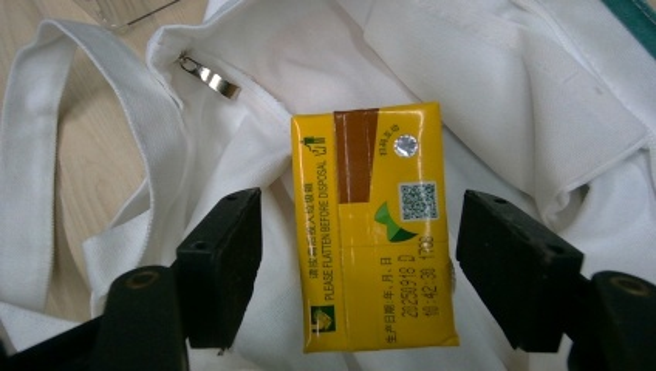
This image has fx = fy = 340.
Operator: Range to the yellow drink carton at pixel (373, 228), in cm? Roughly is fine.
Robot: 9
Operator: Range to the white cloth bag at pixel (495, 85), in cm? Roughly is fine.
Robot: 17
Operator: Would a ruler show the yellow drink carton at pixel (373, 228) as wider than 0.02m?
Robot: Yes
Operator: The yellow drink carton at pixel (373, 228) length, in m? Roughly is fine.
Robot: 0.06
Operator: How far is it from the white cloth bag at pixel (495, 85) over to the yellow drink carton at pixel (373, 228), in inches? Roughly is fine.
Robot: 5
